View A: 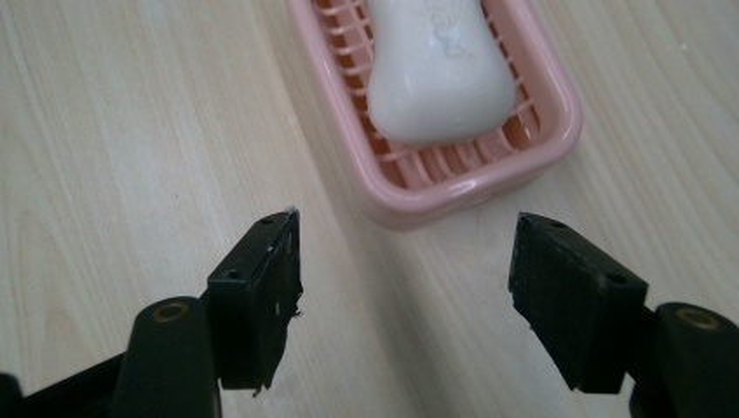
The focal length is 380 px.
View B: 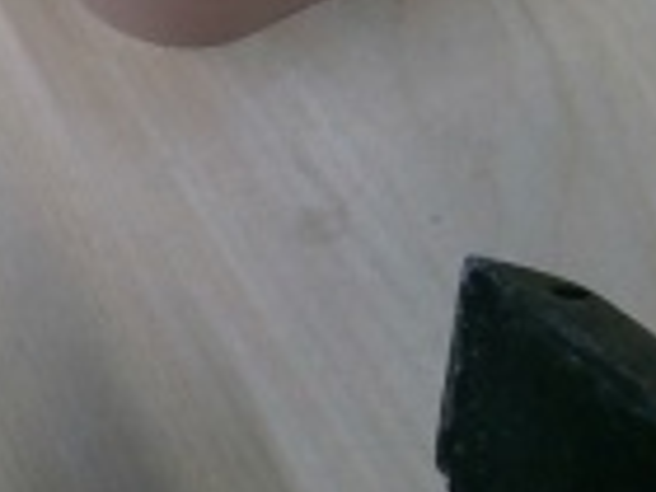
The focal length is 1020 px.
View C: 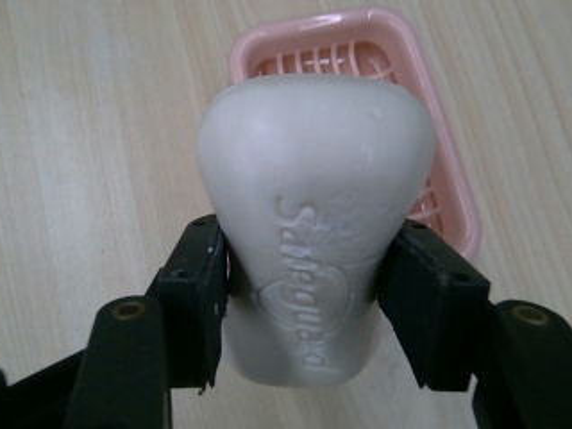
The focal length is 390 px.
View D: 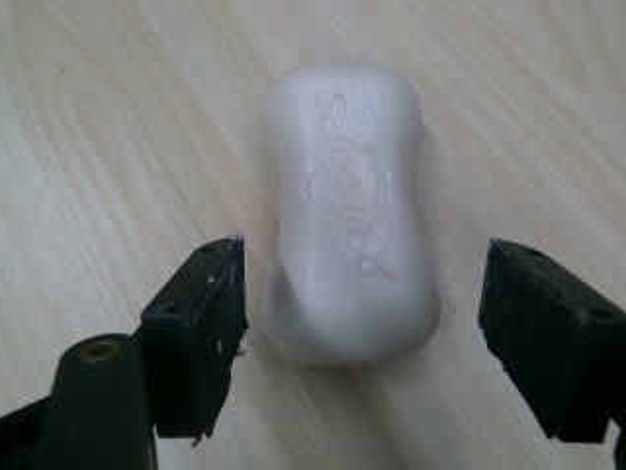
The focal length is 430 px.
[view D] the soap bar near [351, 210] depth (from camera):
0.116 meters
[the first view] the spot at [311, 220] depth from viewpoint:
0.159 meters
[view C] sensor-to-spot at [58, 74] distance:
0.186 meters
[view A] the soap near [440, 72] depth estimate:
0.122 meters
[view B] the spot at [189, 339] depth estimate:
0.145 meters
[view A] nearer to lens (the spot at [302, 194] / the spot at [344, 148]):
The spot at [344, 148]
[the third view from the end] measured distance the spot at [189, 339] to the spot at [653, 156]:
0.076 meters
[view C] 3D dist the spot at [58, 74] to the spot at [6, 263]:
0.095 meters
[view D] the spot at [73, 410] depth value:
0.055 meters
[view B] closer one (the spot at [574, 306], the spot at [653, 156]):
The spot at [574, 306]
